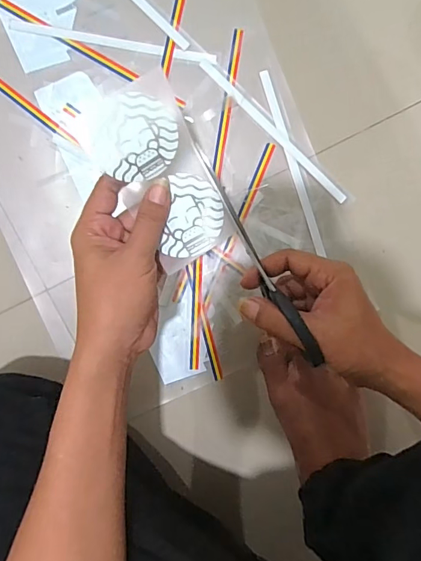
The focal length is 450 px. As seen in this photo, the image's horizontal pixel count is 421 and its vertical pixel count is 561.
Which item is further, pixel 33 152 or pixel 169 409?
pixel 169 409

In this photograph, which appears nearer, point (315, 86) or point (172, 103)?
point (172, 103)

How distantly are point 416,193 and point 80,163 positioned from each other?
0.382m

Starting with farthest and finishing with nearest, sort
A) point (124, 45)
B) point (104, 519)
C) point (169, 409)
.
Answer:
point (169, 409)
point (124, 45)
point (104, 519)

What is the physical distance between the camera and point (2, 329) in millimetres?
510

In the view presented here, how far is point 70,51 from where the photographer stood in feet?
1.520

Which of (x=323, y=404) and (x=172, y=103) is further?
(x=323, y=404)

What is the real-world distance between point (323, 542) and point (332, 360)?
18.7 centimetres

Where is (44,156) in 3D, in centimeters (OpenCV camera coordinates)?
(-18.1, -13.6, 47.7)

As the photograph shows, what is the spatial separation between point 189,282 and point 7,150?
245 millimetres

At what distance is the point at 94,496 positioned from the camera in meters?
0.326

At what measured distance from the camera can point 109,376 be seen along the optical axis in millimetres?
337

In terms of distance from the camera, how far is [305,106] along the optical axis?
1.601ft

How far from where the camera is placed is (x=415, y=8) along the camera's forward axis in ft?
1.548

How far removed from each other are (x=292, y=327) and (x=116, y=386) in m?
0.142

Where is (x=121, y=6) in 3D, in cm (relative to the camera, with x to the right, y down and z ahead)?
(-9.6, -29.6, 46.0)

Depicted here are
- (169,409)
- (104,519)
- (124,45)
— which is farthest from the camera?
(169,409)

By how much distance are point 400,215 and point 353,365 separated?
0.769 ft

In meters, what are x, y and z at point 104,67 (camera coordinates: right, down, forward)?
(-0.115, -0.231, 0.467)

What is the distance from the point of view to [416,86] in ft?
1.603

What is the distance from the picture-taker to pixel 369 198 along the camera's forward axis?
19.94 inches

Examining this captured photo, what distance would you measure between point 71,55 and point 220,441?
468 mm

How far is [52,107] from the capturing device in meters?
0.471
